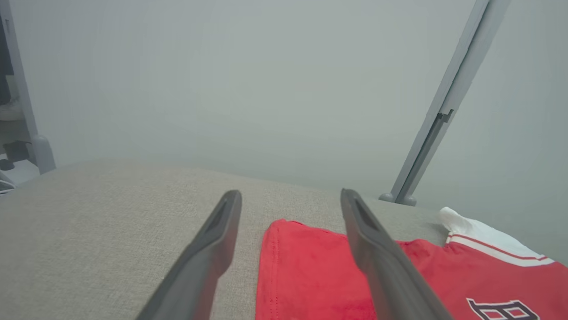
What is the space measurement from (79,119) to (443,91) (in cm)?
90.3

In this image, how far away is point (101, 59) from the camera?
58.3 centimetres

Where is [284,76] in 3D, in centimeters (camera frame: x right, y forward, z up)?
(0.2, 59.1, 19.2)

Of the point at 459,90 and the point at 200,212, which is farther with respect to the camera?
the point at 459,90

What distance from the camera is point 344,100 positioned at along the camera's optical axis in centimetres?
60.9

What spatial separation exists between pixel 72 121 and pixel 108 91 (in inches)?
5.50

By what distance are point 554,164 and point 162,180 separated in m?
0.980

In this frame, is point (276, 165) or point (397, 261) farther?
point (276, 165)

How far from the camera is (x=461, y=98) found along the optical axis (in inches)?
23.52

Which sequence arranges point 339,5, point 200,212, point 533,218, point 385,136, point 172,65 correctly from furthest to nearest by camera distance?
point 533,218
point 385,136
point 172,65
point 339,5
point 200,212

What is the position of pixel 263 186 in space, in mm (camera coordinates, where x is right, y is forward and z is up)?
(-30, 385, -42)

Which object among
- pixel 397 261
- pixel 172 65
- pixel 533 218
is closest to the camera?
pixel 397 261

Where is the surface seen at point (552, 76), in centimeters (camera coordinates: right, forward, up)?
(64.4, 55.7, 20.3)

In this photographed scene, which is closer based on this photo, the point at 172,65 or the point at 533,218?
the point at 172,65

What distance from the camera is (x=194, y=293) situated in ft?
0.197

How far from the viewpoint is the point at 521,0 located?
50.5cm

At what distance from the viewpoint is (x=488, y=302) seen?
0.729ft

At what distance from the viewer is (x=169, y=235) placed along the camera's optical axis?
255 mm

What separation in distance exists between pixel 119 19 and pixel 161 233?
520 millimetres

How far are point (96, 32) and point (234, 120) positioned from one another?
1.120 feet

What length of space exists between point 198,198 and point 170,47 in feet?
1.338

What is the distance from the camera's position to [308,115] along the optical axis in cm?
62.6

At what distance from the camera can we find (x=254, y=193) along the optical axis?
364mm
